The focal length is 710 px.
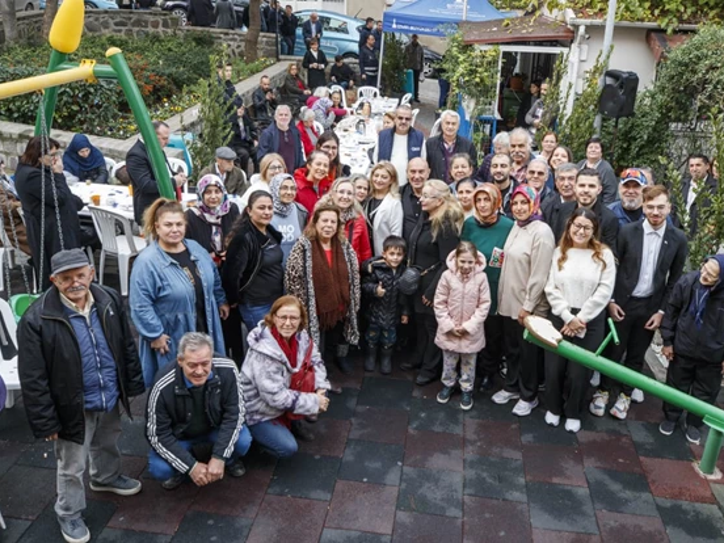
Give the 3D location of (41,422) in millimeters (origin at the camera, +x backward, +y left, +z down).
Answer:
(-3763, 1662, 787)

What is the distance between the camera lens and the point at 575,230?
4.81 metres

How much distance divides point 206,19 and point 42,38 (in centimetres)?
458

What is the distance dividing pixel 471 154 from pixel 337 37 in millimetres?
12370

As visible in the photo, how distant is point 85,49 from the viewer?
1450 cm

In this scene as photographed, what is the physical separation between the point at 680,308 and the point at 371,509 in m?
2.54

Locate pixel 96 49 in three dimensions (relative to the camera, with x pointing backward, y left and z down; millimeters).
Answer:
(-14900, 5470, -4589)

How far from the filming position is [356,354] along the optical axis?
6.15 meters

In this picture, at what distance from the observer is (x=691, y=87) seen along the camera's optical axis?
868cm

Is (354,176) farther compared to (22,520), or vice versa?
(354,176)

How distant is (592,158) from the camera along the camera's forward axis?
22.3 ft

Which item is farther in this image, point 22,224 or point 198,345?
point 22,224

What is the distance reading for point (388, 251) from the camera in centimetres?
558

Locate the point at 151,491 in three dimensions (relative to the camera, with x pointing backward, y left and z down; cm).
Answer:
(-444, 130, 136)

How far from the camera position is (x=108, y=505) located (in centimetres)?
432

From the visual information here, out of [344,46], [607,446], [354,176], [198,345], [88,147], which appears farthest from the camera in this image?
[344,46]

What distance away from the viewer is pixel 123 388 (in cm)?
414

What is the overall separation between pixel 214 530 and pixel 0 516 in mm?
1183

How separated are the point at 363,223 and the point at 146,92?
8.07 metres

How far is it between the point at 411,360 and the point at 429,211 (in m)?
1.37

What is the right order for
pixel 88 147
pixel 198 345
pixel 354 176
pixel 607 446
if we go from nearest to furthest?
pixel 198 345, pixel 607 446, pixel 354 176, pixel 88 147

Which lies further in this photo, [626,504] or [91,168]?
[91,168]

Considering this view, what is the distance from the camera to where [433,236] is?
538 cm
